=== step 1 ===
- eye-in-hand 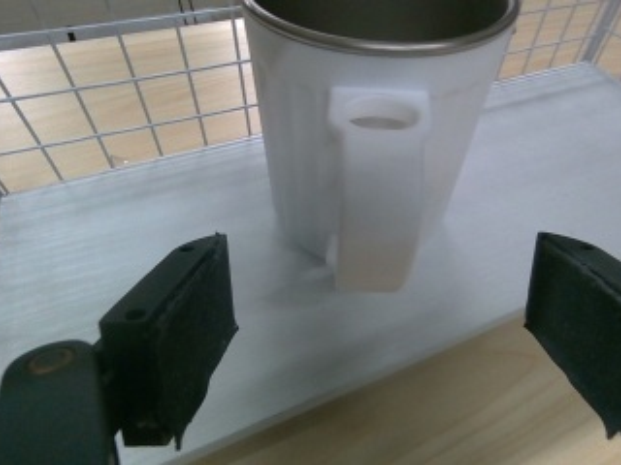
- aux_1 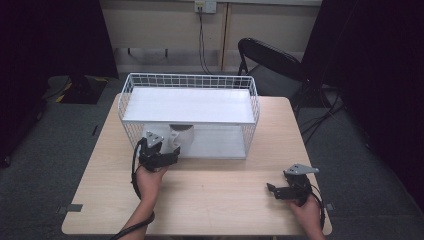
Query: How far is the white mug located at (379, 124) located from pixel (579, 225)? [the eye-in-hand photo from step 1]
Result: 14.6 centimeters
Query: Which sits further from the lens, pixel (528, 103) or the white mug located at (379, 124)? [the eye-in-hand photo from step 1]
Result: Pixel (528, 103)
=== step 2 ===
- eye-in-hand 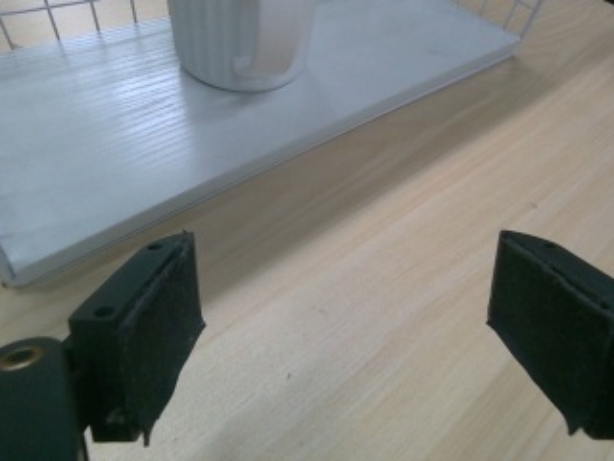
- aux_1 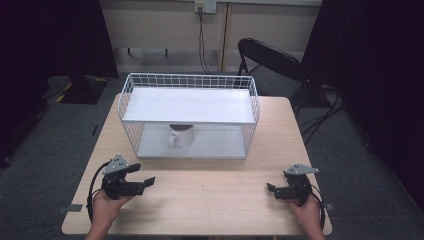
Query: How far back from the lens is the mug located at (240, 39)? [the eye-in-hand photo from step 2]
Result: 21.1 centimeters
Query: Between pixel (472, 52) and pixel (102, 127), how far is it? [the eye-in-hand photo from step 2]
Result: 26.9 centimeters
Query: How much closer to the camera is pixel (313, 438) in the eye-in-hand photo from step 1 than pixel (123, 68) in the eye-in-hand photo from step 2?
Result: 9.1 centimeters
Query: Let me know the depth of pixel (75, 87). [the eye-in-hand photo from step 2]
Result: 22.9 centimeters
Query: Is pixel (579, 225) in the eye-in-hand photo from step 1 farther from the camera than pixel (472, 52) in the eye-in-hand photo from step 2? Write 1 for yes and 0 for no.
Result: 0
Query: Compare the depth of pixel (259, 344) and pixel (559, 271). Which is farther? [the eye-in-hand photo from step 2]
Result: Pixel (259, 344)
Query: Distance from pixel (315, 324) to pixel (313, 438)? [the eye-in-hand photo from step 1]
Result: 4.2 centimeters
